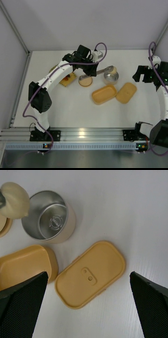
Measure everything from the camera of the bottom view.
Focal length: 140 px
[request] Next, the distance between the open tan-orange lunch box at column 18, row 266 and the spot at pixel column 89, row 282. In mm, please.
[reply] 206 mm
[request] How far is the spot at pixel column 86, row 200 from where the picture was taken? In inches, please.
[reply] 13.8 in
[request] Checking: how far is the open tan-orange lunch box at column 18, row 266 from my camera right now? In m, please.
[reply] 0.386 m
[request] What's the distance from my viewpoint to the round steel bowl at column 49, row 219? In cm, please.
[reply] 36.8 cm
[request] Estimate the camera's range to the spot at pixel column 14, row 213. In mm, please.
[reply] 218 mm
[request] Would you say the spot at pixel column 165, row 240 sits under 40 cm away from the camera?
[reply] yes
